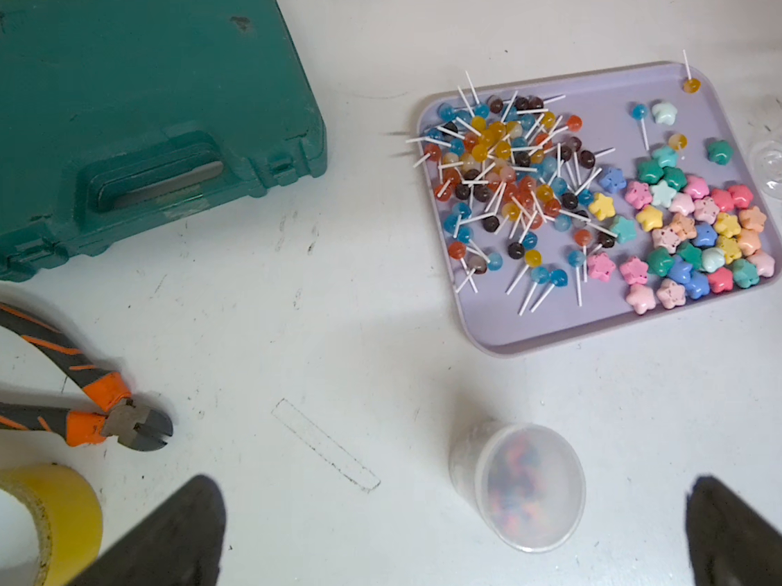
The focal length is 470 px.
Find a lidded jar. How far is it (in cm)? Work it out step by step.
Pixel: (519, 487)
Edge pixels: (480, 517), (567, 442)
Apparent size = sqrt((567 - 480)^2 + (517 - 442)^2) = 115 px
Actual size: about 5.5 cm
Depth = focal length * actual size / apparent size = 470 * 5.5 / 115 = 22.5 cm
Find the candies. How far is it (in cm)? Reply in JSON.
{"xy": [602, 204], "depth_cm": 40.5}
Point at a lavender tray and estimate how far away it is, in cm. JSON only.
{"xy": [519, 329], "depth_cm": 37.4}
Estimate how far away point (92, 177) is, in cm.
32.2
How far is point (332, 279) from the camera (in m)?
0.366
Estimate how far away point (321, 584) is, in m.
0.305
